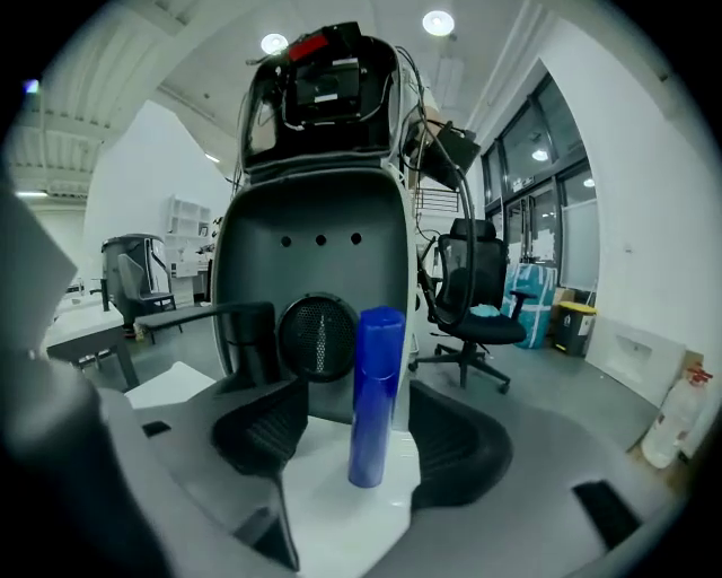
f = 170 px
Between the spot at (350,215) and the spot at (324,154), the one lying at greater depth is the spot at (350,215).
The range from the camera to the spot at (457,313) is 95.0 centimeters.
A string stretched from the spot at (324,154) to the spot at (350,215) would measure 10.2 centimeters.
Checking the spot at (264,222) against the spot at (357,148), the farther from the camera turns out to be the spot at (264,222).
